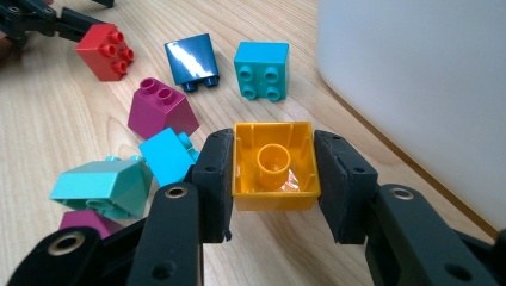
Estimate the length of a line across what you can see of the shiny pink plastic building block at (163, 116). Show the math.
Real size ≈ 4.1 cm
Edges: (132, 99), (193, 133)
Size in pixels = √((193 - 132)² + (133 - 99)²) = 70 px
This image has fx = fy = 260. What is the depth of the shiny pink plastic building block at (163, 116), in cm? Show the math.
Depth = focal length × real size / size in pixels = 260 × 4.1 / 70 = 15.2 cm
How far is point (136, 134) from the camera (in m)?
0.177
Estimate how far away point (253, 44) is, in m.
0.163
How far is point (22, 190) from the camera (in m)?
0.164
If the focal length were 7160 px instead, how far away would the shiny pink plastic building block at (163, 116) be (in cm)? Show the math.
Depth = focal length × real size / size in pixels = 7160 × 4.1 / 70 = 419.4 cm
